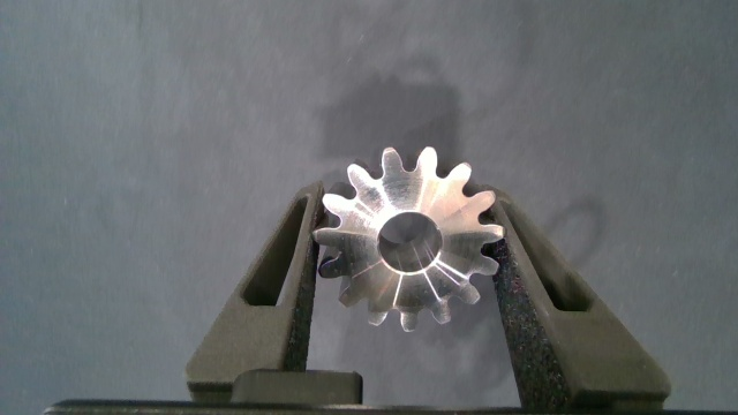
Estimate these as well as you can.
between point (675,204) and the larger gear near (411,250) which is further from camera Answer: Farther: point (675,204)
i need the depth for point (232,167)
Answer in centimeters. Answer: It's about 16.8cm away.
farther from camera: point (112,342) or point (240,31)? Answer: Point (112,342), I'd say.
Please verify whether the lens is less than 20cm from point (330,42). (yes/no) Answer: Yes
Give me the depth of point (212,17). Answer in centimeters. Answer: Point (212,17) sits about 15.4cm away.
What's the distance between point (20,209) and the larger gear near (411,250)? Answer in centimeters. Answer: Somewhere around 18.9cm.
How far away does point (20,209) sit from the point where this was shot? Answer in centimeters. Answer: 17.5cm or so.
